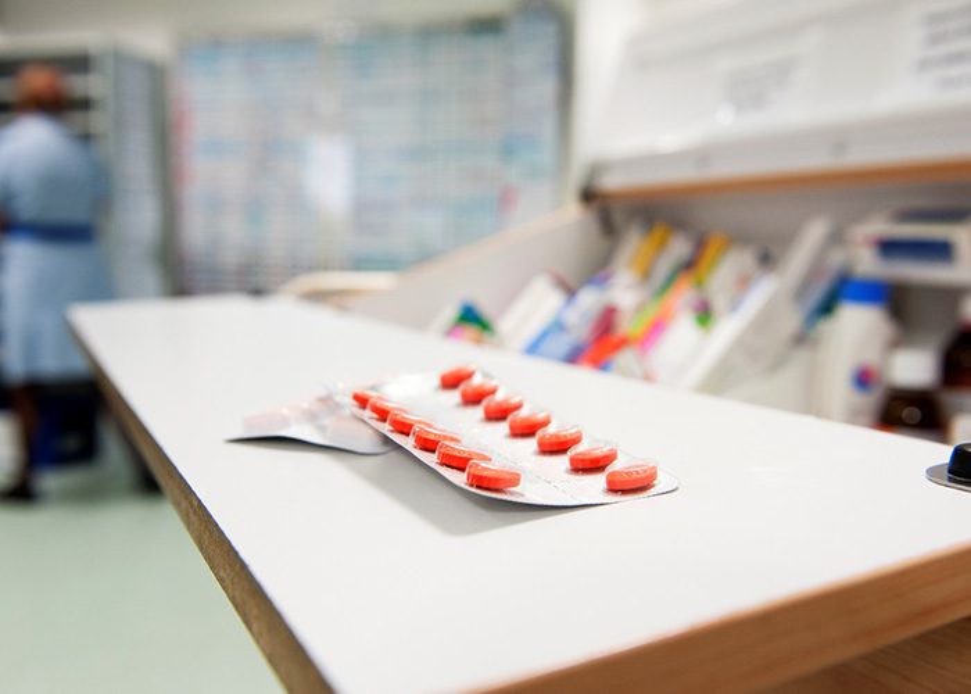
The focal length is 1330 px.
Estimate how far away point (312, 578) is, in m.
0.277
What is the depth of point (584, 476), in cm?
31.9
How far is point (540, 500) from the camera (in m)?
0.302
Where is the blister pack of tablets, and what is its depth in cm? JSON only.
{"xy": [502, 442], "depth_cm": 34.1}
